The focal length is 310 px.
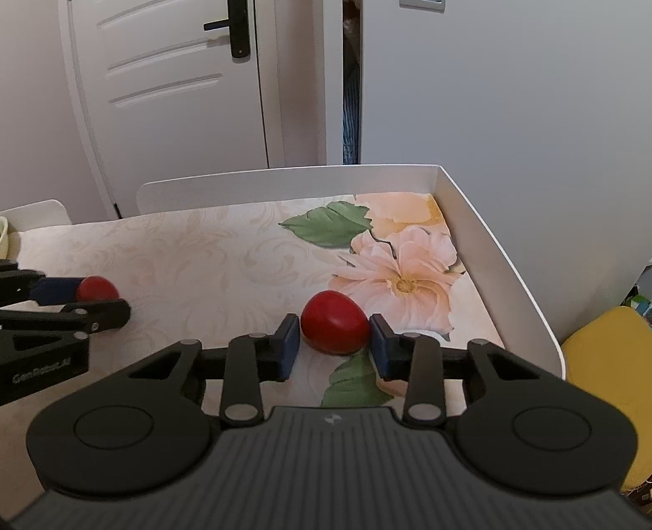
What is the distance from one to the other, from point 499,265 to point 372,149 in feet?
0.651

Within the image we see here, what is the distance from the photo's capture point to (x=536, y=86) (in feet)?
0.819

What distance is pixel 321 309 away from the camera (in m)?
0.137

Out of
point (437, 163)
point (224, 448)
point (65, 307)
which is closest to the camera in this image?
point (224, 448)

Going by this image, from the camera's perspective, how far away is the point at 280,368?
94mm

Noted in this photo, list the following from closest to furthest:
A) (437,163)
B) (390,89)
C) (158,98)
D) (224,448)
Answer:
(224,448) → (390,89) → (437,163) → (158,98)

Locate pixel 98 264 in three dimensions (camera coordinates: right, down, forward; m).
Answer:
(-0.193, 0.002, 0.215)

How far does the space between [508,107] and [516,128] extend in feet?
0.097

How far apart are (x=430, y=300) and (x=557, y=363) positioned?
3.59 inches

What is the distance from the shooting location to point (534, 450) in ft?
0.132

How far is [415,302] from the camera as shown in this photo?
18.4 centimetres

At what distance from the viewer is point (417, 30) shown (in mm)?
222

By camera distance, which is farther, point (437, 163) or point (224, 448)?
point (437, 163)

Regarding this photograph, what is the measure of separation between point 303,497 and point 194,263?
0.203m

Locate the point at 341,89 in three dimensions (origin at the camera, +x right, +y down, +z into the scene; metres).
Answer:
(0.014, -0.166, 0.263)

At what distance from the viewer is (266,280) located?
20.3 centimetres

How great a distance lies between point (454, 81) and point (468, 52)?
0.119 ft

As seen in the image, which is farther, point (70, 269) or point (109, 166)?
point (109, 166)

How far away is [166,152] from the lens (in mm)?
1054

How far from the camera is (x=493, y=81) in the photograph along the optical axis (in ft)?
0.826

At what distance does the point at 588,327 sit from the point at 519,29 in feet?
2.037

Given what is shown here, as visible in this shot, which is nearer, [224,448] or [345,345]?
[224,448]

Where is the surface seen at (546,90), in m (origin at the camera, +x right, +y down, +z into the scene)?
(0.254, -0.198, 0.250)
